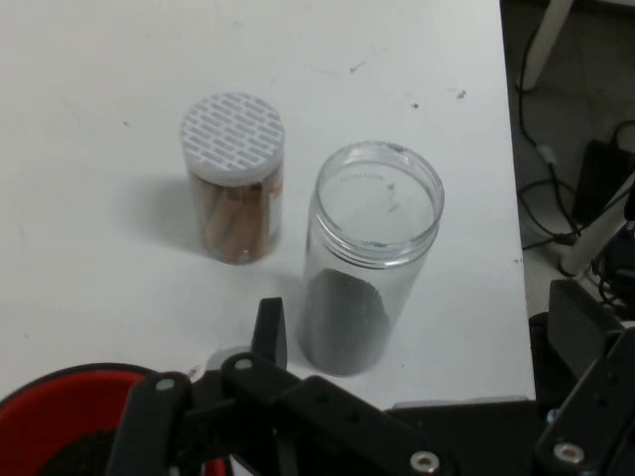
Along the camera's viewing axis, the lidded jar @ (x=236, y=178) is 361 millimetres out.
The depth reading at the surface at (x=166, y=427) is 112 millimetres.
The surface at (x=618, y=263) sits 1050 millimetres from the camera.
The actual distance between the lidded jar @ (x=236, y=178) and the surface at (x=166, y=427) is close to 260 millimetres.
